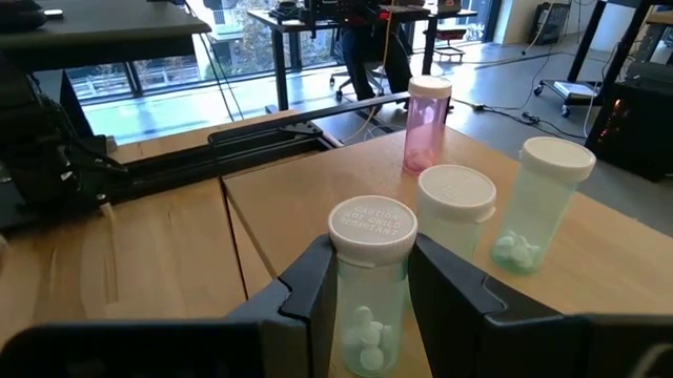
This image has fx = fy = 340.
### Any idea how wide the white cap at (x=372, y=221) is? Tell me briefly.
25 millimeters or so.

